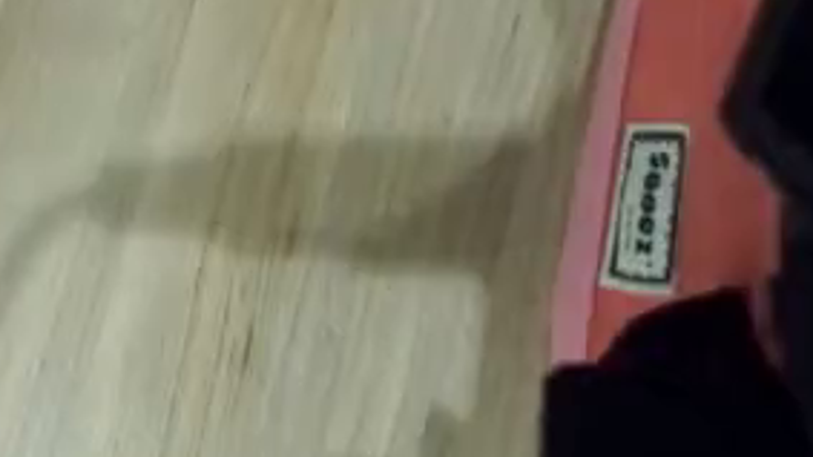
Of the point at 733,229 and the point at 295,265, the point at 733,229 is higher.
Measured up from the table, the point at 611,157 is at 0.047 meters.
